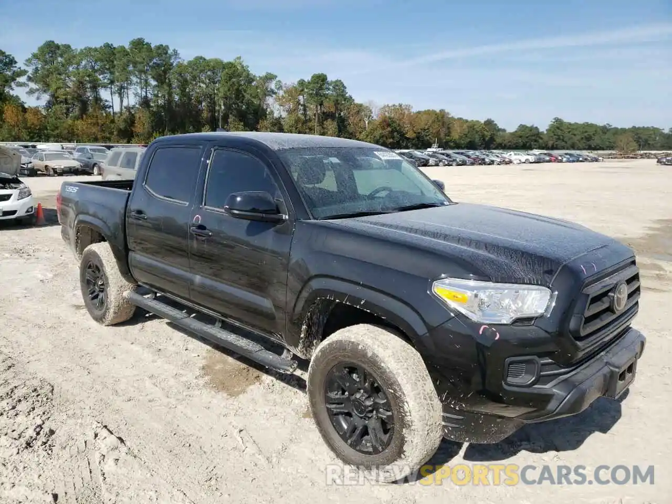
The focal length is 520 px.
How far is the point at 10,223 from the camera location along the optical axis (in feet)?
40.3

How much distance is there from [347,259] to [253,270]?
2.75ft

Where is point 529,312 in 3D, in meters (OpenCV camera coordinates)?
(0.94, 0.30, 2.52)

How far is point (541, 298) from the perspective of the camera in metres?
2.54

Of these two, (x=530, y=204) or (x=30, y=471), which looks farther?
(x=530, y=204)

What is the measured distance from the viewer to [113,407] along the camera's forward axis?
371 cm

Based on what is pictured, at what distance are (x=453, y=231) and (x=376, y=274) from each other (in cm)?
58

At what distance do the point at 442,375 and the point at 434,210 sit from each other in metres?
1.46

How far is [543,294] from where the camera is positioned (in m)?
2.55

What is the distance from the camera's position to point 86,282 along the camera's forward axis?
18.0 ft

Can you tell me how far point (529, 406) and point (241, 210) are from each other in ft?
6.53

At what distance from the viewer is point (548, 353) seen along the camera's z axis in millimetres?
2531

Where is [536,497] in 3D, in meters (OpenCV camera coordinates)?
(1.10, 1.35, 2.85)

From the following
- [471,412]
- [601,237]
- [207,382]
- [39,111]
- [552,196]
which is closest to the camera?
[471,412]

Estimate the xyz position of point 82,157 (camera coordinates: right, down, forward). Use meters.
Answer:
(-14.66, -5.44, 29.84)

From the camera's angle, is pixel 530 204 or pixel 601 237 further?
pixel 530 204

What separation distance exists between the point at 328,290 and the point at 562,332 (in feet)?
4.11

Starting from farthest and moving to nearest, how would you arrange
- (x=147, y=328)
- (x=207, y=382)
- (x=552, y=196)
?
(x=552, y=196) > (x=147, y=328) > (x=207, y=382)

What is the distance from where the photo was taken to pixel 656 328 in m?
5.41

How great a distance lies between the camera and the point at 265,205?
3281 millimetres

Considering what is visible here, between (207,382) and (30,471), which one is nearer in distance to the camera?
(30,471)

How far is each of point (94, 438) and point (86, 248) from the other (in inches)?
104

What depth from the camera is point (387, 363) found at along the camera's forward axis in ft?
8.80
